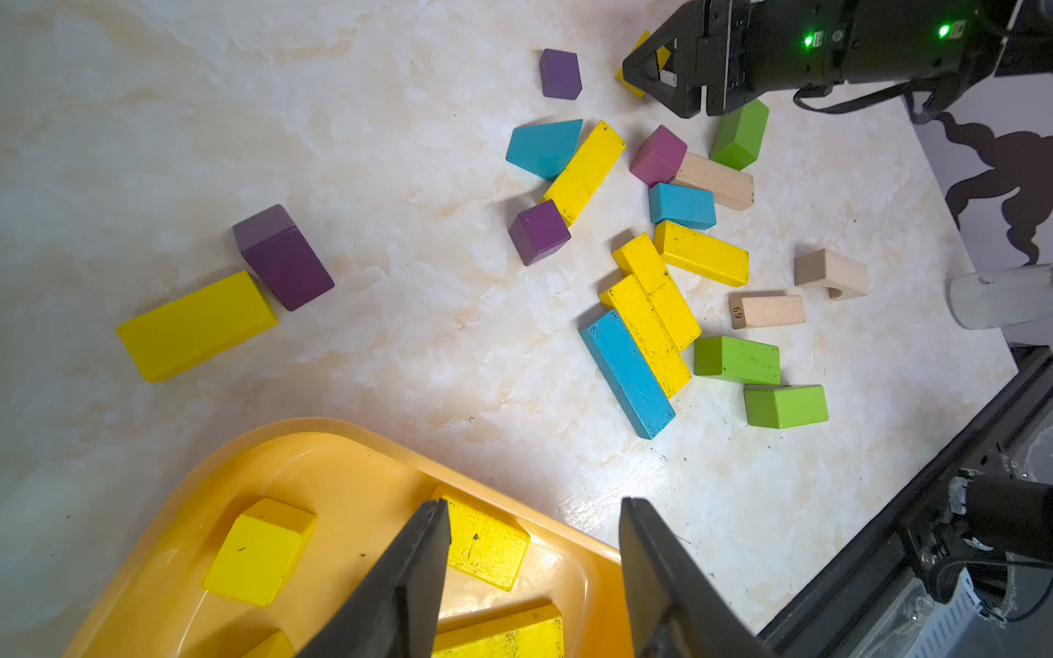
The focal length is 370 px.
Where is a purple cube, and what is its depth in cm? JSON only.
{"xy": [539, 231], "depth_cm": 25.0}
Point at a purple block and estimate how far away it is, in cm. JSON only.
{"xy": [276, 250], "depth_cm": 19.8}
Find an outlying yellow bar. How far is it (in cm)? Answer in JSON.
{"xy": [210, 321], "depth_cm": 19.2}
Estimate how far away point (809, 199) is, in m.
0.40
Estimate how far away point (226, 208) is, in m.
0.22
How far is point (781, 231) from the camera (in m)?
0.38
